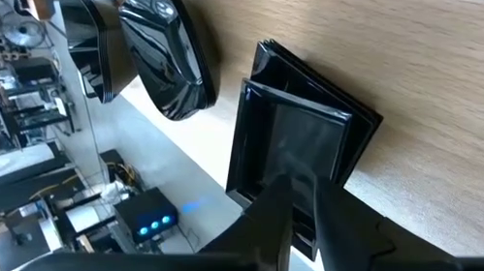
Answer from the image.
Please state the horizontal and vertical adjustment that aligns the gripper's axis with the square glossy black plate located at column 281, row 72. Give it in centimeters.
Jog 0.9 centimeters left and 3.5 centimeters up.
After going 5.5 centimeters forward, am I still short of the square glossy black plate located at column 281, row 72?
no
